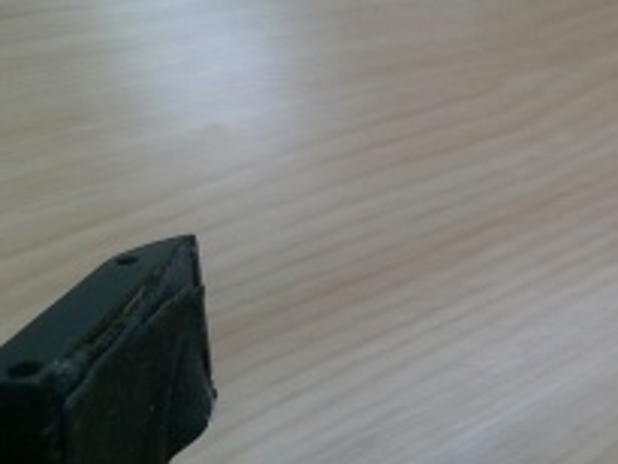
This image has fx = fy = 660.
Along the camera's viewing axis, pixel x=155, y=329 is 8.3 centimetres out.
Along the camera's viewing axis, pixel x=465, y=31 is 23.2 centimetres out.
Along the camera's viewing axis, pixel x=456, y=203 is 17.5 centimetres out.
Along the camera's viewing axis, pixel x=378, y=64 is 21.8 centimetres out.
